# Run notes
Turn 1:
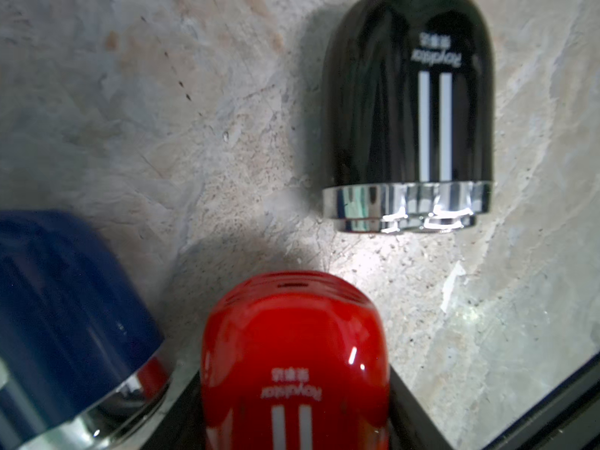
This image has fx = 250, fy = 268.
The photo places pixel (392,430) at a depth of 6.3cm.
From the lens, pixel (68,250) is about 6.8cm away.
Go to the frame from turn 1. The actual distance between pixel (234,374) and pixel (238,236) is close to 4.9cm.
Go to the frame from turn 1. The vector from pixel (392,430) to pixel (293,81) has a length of 10.7cm.
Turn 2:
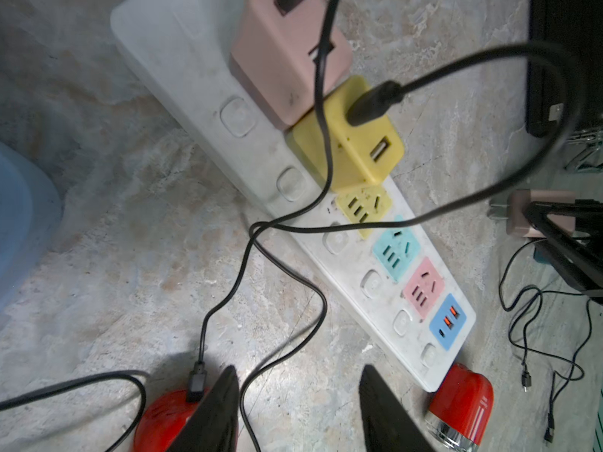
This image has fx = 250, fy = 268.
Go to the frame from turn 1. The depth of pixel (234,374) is 5.7cm.
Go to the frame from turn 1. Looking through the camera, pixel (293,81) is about 9.5cm away.
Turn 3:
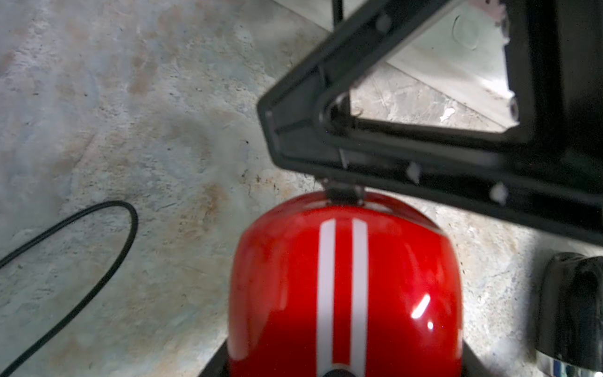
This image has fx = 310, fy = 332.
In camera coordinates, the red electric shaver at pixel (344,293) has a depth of 6.6cm.
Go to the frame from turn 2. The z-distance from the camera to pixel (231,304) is 16.0cm.
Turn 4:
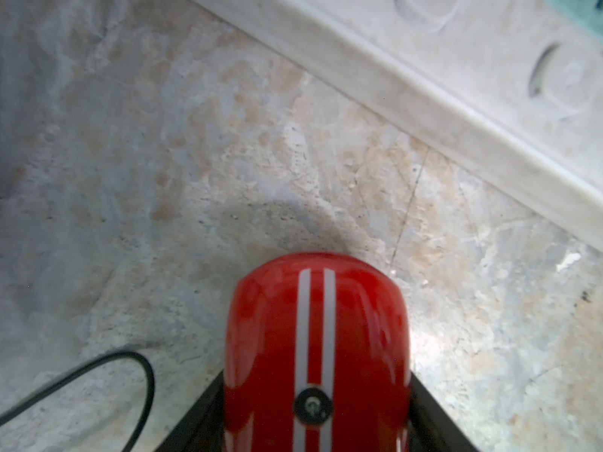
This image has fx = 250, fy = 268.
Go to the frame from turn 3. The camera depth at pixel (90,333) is 14.7cm.
